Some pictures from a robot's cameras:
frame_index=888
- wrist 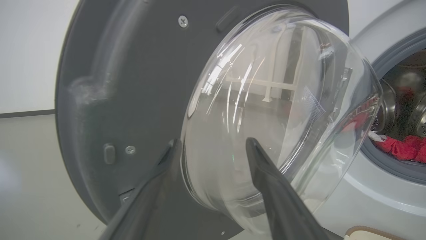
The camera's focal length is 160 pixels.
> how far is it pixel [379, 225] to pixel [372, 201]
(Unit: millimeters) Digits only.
84
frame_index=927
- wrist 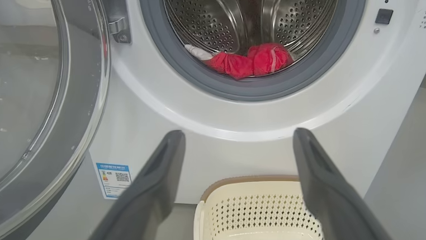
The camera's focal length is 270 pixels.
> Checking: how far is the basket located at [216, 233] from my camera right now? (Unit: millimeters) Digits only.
591
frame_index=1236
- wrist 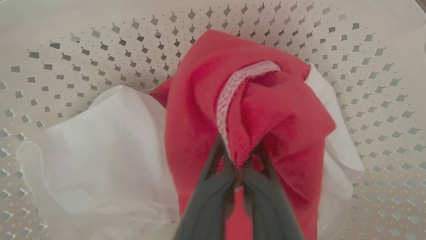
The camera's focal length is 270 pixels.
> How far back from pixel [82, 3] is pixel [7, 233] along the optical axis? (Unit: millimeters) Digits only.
36
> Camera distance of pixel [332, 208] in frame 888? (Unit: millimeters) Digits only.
500
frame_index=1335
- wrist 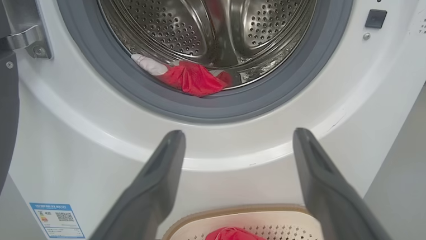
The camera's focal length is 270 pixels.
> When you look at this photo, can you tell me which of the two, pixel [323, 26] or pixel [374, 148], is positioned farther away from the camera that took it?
pixel [374, 148]
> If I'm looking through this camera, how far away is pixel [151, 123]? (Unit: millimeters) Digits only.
405
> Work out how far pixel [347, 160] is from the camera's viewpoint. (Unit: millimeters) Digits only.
423
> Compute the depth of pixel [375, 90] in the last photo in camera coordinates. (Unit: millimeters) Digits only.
347
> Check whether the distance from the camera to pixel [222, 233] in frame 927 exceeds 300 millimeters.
Yes
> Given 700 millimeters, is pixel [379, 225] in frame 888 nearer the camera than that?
Yes
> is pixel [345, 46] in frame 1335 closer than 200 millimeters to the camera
No
